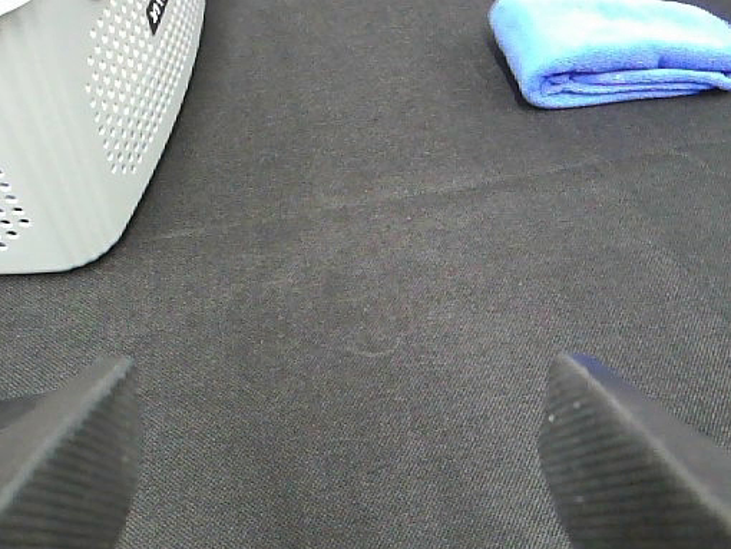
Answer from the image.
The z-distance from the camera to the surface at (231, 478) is 36 cm.
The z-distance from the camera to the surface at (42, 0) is 31 cm.
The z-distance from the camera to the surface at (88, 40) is 36 cm.
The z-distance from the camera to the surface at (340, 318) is 42 cm.
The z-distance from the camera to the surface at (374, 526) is 35 cm.
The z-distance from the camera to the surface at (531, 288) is 44 cm.
